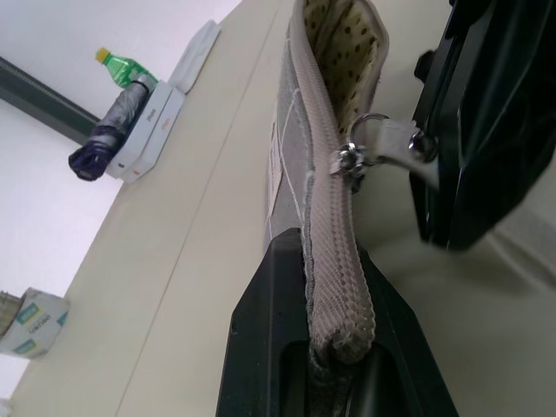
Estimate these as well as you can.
Out of pixel (x=171, y=248) and pixel (x=95, y=142), which is closer in? Tell me briefly. Should be pixel (x=171, y=248).
Camera distance of pixel (x=543, y=321)? Answer in centimeters. Answer in a sentence. It's about 9.6 centimeters away.
How much distance lies between pixel (x=111, y=173) and pixel (x=543, y=321), point to point? Answer in centimeters. Answer in a sentence. It comes to 58.7 centimeters.
Is pixel (x=15, y=346) in excess of 30 centimeters from the lens? (yes/no) yes
Find the depth of pixel (x=111, y=173). Answer in centimeters. Tell me briefly. Depth: 56.2 centimeters.
Distance of pixel (x=201, y=83) from the lens? Answer in centimeters. Tell me briefly. Maybe 59.6 centimeters.
What is the depth value of pixel (x=368, y=62)? Answer in centimeters. Answer in a sentence. I'd say 12.1 centimeters.
